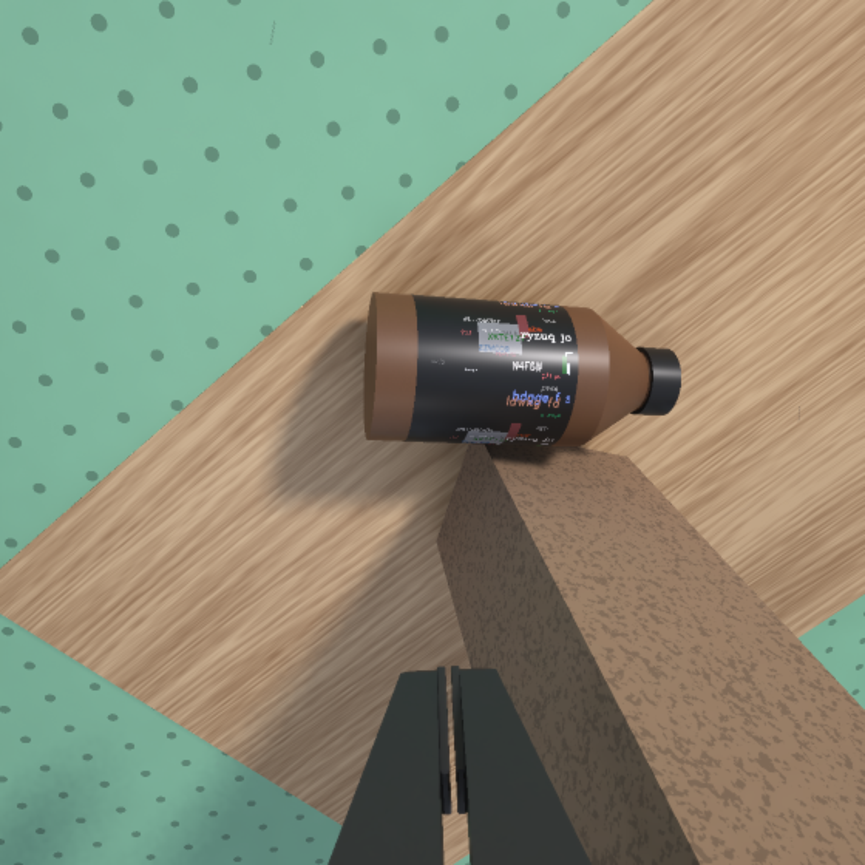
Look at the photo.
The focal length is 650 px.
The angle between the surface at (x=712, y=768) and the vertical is 0°.
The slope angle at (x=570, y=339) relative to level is 49°.
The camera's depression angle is 64°.
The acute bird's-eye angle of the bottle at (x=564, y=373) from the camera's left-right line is 6°.
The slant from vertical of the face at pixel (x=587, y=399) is 87°.
